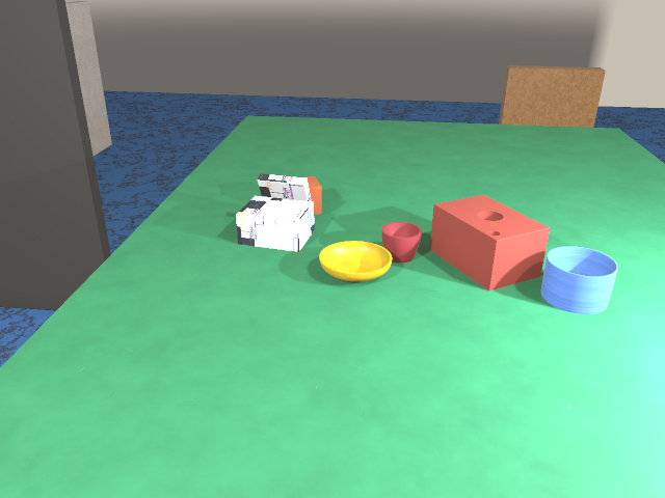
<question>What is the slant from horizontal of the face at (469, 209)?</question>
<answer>0 degrees</answer>
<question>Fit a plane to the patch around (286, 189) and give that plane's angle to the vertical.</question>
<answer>25 degrees</answer>
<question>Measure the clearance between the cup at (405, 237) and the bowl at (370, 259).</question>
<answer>7 millimetres</answer>
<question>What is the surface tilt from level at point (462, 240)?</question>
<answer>90 degrees</answer>
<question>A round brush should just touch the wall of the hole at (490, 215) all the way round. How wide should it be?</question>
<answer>36 millimetres</answer>
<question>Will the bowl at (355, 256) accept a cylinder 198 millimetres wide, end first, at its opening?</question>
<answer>no</answer>
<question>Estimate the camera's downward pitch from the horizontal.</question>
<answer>26 degrees</answer>
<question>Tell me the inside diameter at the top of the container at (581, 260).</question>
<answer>82 millimetres</answer>
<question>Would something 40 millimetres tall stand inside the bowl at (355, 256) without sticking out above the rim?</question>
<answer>no</answer>
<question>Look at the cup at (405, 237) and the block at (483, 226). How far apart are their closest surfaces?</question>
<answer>25 millimetres</answer>
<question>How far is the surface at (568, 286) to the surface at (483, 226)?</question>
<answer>134 millimetres</answer>
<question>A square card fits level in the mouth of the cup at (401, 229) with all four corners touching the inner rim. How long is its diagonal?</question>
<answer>51 millimetres</answer>
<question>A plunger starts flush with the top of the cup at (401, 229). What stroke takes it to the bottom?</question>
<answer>40 millimetres</answer>
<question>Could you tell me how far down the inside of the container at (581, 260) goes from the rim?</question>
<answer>50 millimetres</answer>
